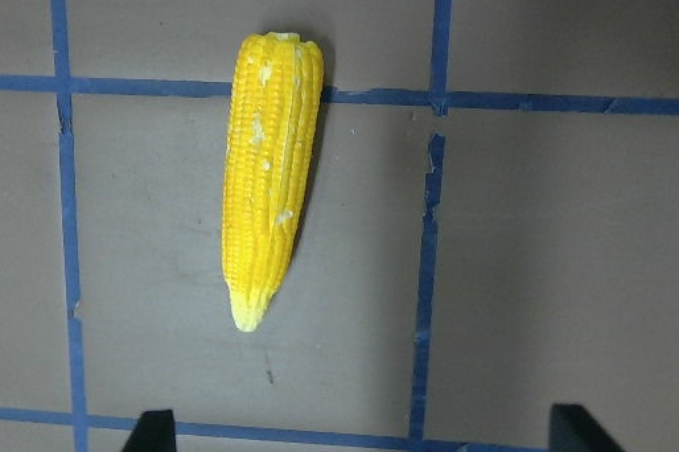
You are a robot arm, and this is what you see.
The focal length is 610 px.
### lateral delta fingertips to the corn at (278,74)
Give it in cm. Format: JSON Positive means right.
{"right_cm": -3}

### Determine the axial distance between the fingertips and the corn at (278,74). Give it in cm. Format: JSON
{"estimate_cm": 19}

